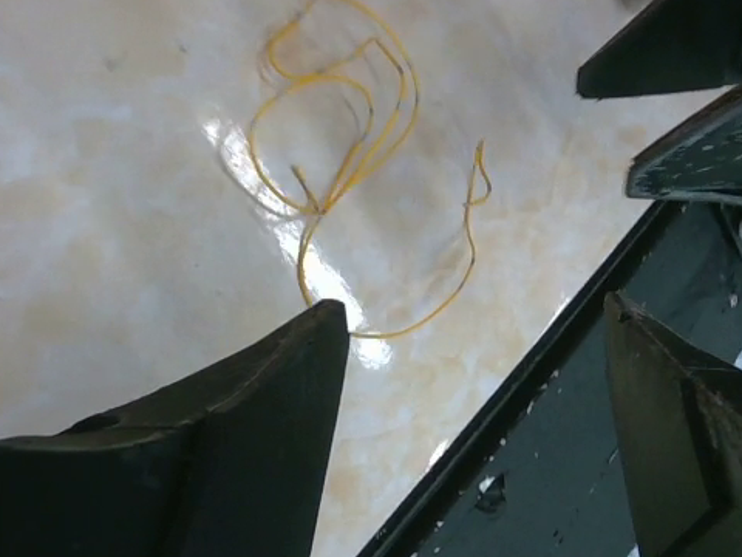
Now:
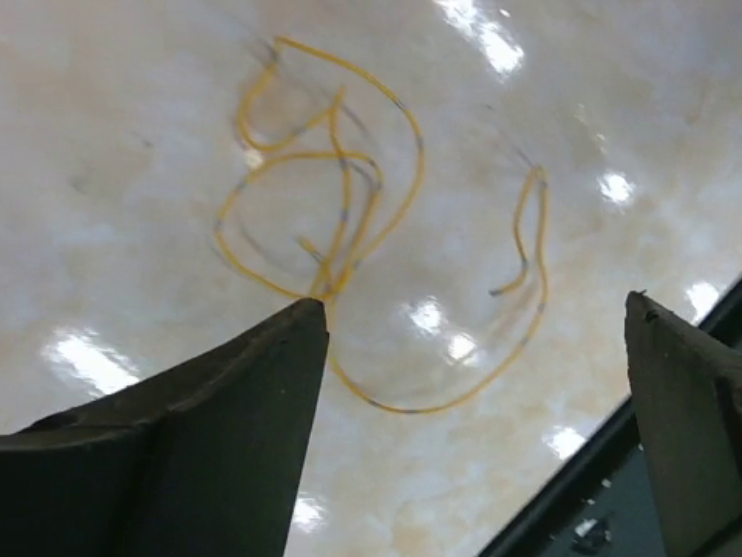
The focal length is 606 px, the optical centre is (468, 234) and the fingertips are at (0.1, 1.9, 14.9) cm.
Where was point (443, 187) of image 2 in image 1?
[406, 154]
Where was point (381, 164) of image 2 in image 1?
[366, 121]
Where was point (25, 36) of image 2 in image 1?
out of view
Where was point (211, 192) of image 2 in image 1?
[228, 105]
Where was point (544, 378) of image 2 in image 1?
[462, 334]
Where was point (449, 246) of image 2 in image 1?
[403, 204]
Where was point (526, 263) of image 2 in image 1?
[456, 232]
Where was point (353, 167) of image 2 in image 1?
[347, 116]
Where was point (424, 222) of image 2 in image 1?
[387, 178]
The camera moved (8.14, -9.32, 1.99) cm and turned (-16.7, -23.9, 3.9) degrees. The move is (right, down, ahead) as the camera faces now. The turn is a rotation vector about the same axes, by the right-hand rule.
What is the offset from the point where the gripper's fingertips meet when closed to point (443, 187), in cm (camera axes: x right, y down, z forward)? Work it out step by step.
Same point in image 1: (406, 154)
Lens distortion: small
Without the rotation = (406, 154) rotated by (16.7, 23.9, -3.9) degrees = (660, -54)
Disparity in y = -54 − 187 = -241 px
Pixels from centre = -54 − 234 = -288 px
Depth = (focal length × move down − pixels from centre × move ahead) ÷ disparity = (606 × (-9.32) − (-288) × 1.99) ÷ (-241) = (-5647.92 − (-573.12)) ÷ (-241) = -5074.8 ÷ (-241) = 21.1 cm
Right of the camera = (x − centre x) × depth ÷ focal length = (443 − 468) × 21.1 ÷ 606 = -0.9 cm
Down from the camera = (y − centre y) × depth ÷ focal length = (187 − 234) × 21.1 ÷ 606 = -1.6 cm
Offset = (right, down, depth) − fingertips = (-0.9, -1.6, 21.1) − (0.1, 1.9, 14.9) = (-1.0, -3.5, 6.2) cm
Would closing now pinch that exact spot? no
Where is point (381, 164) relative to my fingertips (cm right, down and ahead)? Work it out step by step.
Same point in image 1: (366, 121)
Lens distortion: small
Without the rotation = (366, 121) rotated by (16.7, 23.9, -3.9) degrees = (612, -85)
Disparity in y = -85 − 164 = -249 px
Pixels from centre = -85 − 234 = -319 px
Depth = (focal length × move down − pixels from centre × move ahead) ÷ disparity = (606 × (-9.32) − (-319) × 1.99) ÷ (-249) = (-5647.92 − (-634.81)) ÷ (-249) = -5013.11 ÷ (-249) = 20.1 cm
Right of the camera = (x − centre x) × depth ÷ focal length = (381 − 468) × 20.1 ÷ 606 = -2.9 cm
Down from the camera = (y − centre y) × depth ÷ focal length = (164 − 234) × 20.1 ÷ 606 = -2.3 cm
Offset = (right, down, depth) − fingertips = (-2.9, -2.3, 20.1) − (0.1, 1.9, 14.9) = (-3.0, -4.2, 5.2) cm
Would closing now pinch that exact spot? no
